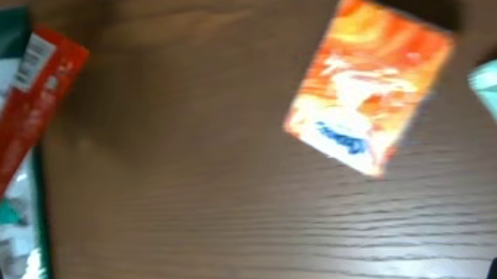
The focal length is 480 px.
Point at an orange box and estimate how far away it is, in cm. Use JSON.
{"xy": [383, 53], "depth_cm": 20.8}
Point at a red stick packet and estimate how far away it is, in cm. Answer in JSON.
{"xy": [56, 56], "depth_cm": 27.6}
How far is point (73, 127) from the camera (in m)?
0.36
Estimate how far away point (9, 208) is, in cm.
38.5
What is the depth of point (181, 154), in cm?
31.0
